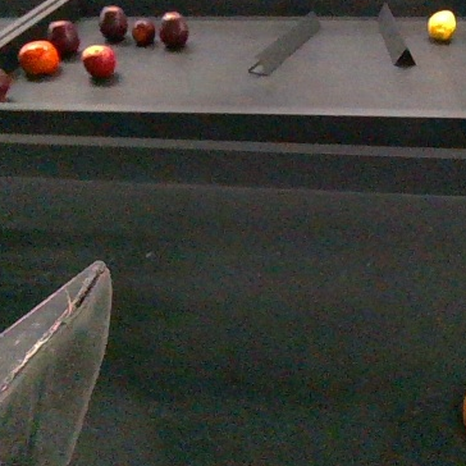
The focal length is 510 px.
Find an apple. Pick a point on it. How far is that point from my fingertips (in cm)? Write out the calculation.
Where the fingertips would meet: at (318, 284), depth: about 10.0 cm
Apple: at (100, 58), depth: about 114.7 cm
Ahead = object depth - fingertip depth = 114.7 - 10.0 = 104.7 cm
Right of the fingertips: about -40.9 cm
Down from the fingertips: about -27.5 cm
Straight-line distance = sqrt(ahead^2 + right^2 + down^2) = sqrt(104.7^2 + (-40.9)^2 + (-27.5)^2) = 115.7 cm
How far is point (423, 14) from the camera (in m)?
1.47
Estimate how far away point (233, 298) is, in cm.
61.8
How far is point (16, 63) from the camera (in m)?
1.22
